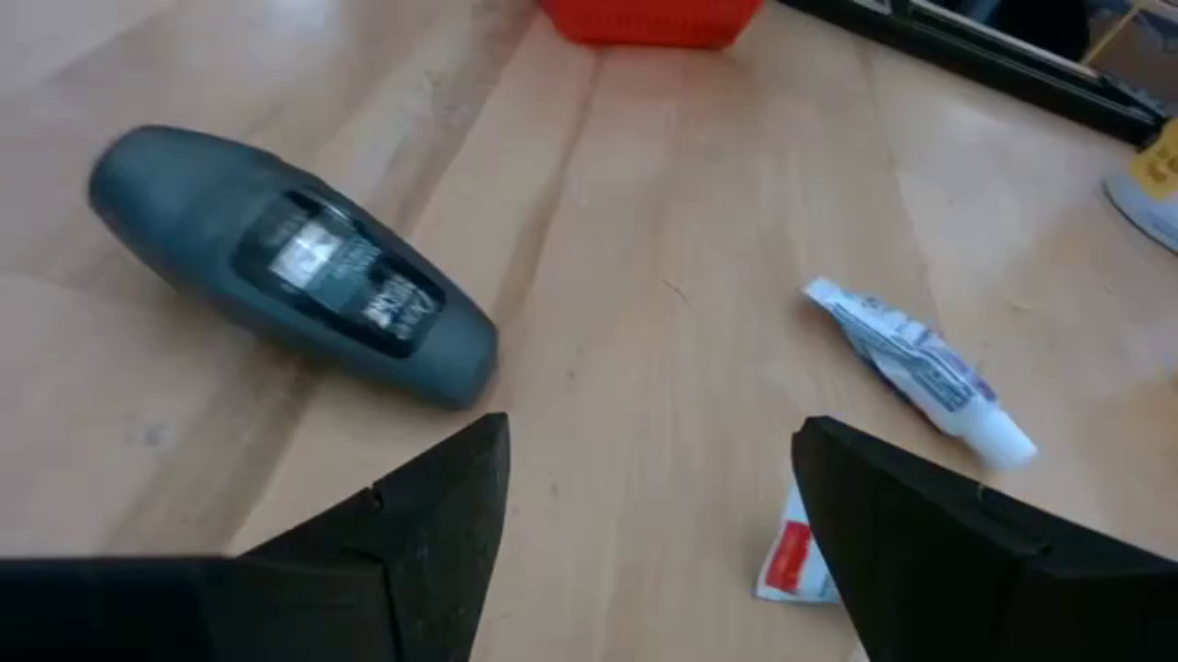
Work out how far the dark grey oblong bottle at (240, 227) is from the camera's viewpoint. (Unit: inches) ~6 inches.
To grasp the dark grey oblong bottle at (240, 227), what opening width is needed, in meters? ~0.04 meters.
